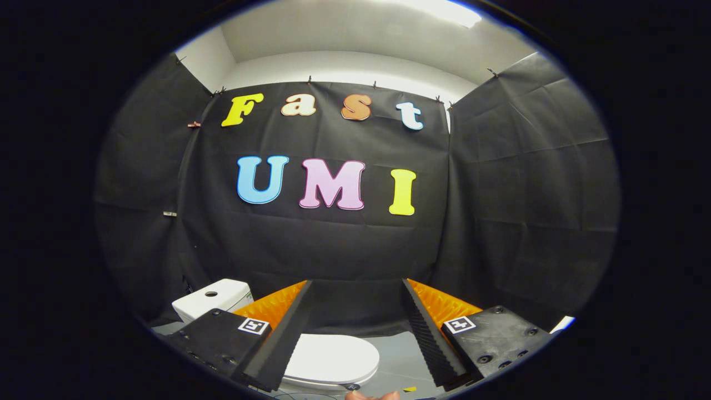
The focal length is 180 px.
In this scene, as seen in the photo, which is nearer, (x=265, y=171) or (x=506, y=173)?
(x=506, y=173)

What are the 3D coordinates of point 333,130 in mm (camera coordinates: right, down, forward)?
(-168, -542, 1025)

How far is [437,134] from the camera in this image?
1150 mm

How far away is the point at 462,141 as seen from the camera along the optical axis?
103.7 cm

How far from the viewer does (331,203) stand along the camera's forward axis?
0.979 meters

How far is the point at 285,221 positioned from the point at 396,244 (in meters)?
0.643

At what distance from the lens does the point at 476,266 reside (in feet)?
2.624

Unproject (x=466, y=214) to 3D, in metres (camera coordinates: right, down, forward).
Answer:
(0.635, 0.050, 0.954)

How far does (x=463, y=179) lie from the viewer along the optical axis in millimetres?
1015

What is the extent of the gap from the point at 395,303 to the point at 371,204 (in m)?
0.749

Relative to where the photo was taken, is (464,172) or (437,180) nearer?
(464,172)

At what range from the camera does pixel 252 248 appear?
0.875 metres

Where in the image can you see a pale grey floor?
(397, 355)

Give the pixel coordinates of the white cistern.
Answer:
(214, 297)

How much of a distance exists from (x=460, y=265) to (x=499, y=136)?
2.947 feet

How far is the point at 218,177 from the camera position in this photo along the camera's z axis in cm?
86.9

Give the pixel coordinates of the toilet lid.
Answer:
[333, 358]

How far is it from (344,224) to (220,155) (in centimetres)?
95.9

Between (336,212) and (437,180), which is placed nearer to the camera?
(336,212)

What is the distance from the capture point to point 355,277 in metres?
0.967
